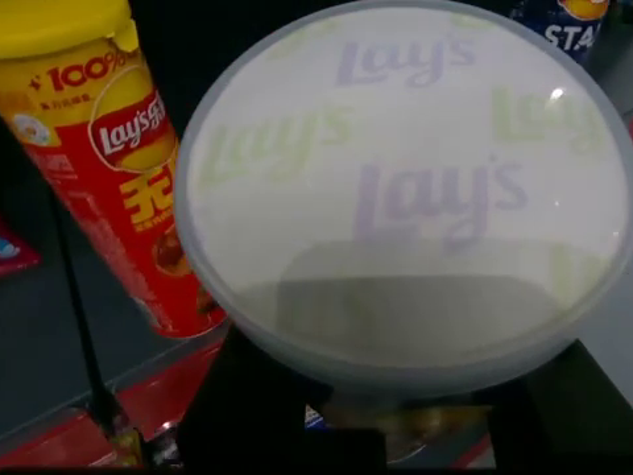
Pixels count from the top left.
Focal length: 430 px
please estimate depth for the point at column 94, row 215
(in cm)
22.9 cm

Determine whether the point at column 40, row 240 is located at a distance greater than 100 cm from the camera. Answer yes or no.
no

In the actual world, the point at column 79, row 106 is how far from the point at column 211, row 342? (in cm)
17.1 cm

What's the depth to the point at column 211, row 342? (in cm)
30.1 cm

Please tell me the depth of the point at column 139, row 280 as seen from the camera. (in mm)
262 mm

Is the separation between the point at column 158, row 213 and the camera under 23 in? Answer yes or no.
yes

